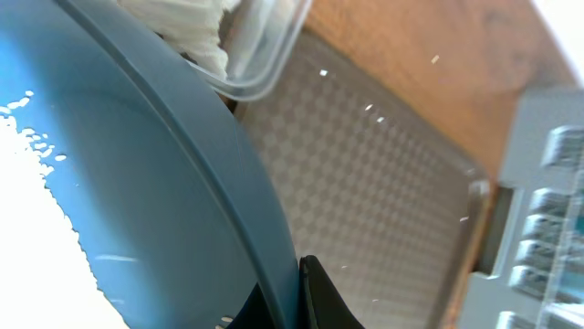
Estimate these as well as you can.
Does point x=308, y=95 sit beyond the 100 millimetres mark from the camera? yes
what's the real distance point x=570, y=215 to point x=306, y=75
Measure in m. 0.432 metres
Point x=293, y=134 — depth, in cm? 27.6 centimetres
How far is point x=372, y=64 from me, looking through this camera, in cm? 31.7 centimetres
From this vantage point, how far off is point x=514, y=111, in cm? 48.9 centimetres
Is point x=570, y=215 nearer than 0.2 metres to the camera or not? no
